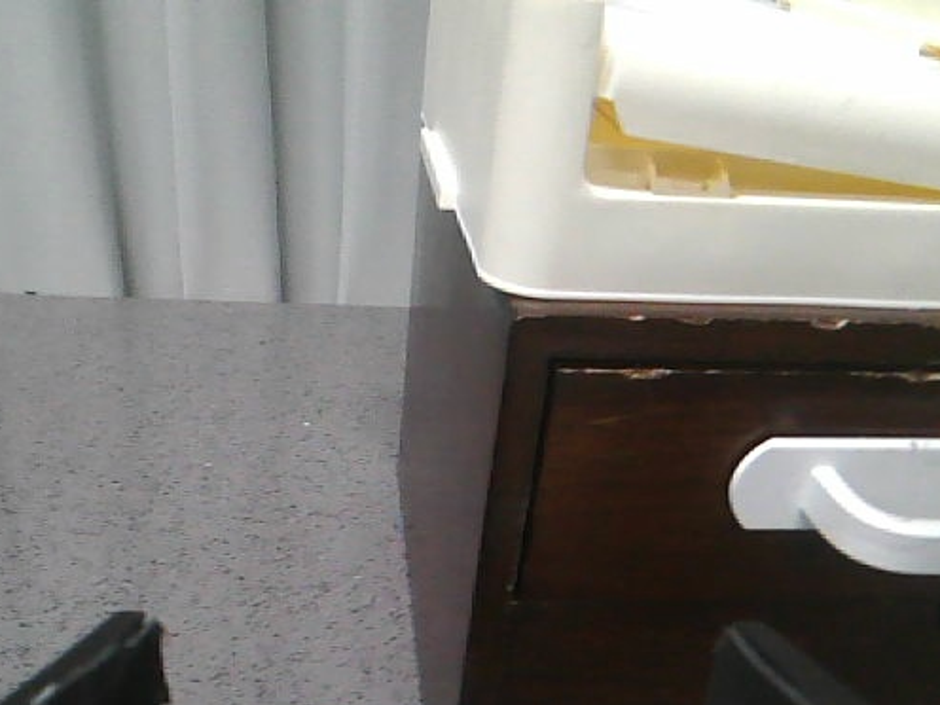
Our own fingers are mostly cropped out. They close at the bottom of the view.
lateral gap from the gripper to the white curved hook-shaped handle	right 13.8 cm
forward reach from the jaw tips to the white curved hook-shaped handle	14.4 cm
